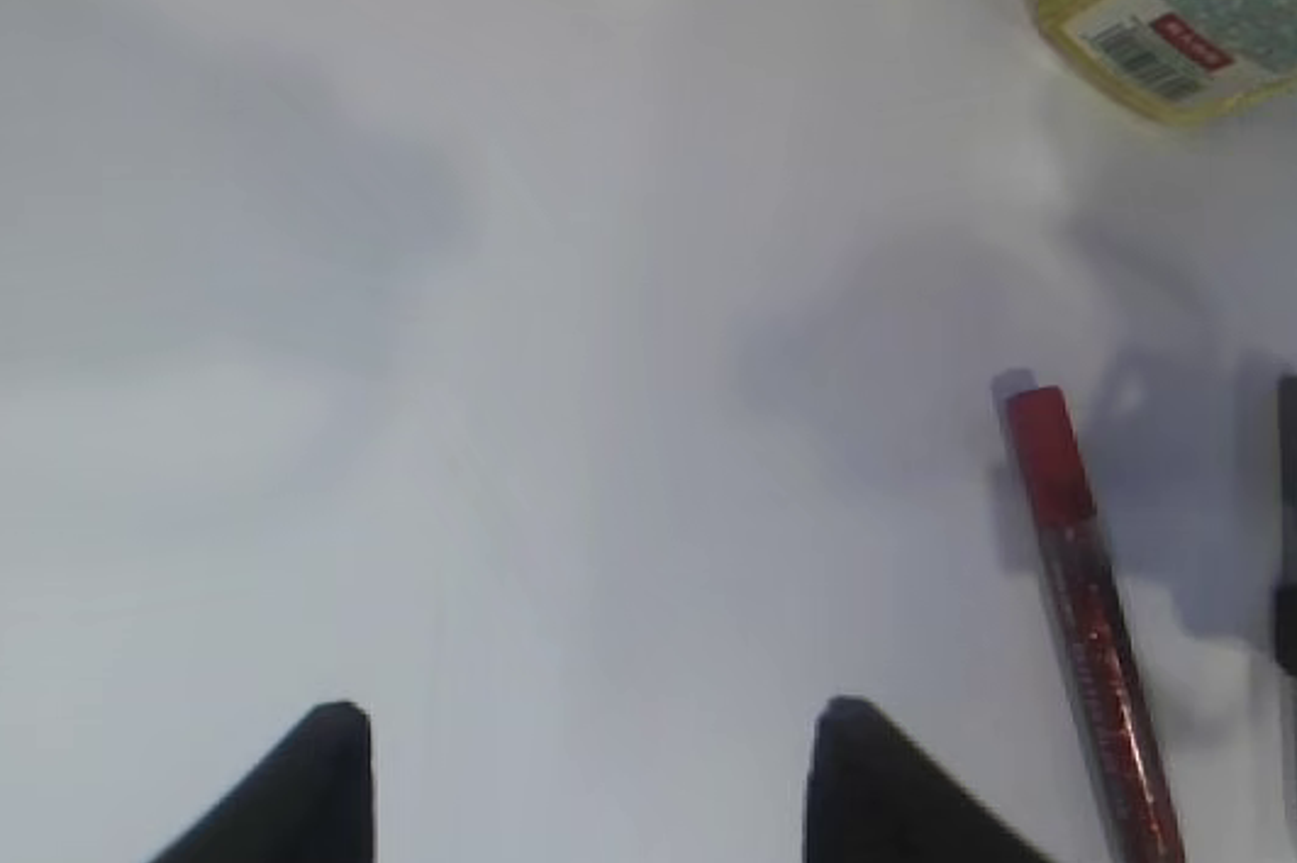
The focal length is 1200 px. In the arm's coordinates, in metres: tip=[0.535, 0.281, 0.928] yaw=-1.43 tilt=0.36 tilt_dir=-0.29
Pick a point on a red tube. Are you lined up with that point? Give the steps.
Red tube: pixel (1095, 630)
Where the gripper would land: (478, 573)
Error right in the image ~ 0.145 m
Error up in the image ~ -0.012 m
Image right, in the arm's axes = (cos(yaw), sin(yaw)) = (cos(-1.43), sin(-1.43)) = (0.140, -0.990)
Image up, in the arm's axes = (-sin(yaw), cos(yaw)) = (0.990, 0.140)
Move = error right * image right + error up * image up = 0.145 * (0.140, -0.990) + (-0.012) * (0.990, 0.140) = (0.008, -0.145) m
Goal = tip + move = (0.535, 0.281) + (0.008, -0.145) = (0.543, 0.136) m
Distance to move = sqrt(0.008**2 + (-0.145)**2) = 0.145 m
Lined up (within 0.02 m)? 0.145 >= 0.02, so no
